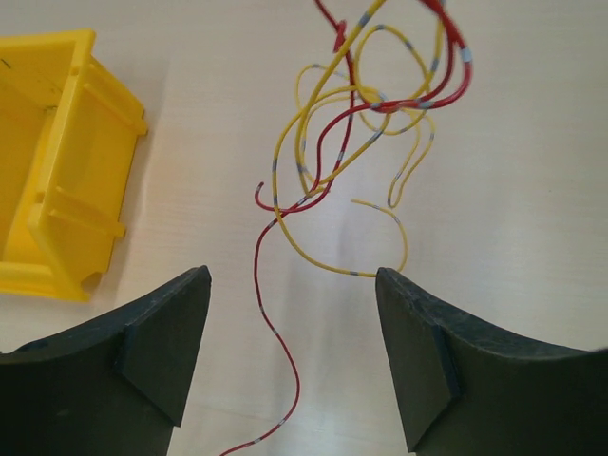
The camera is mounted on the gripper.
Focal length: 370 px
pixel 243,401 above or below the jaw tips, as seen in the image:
below
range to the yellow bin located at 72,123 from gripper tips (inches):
7.3
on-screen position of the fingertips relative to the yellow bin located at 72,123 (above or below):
below
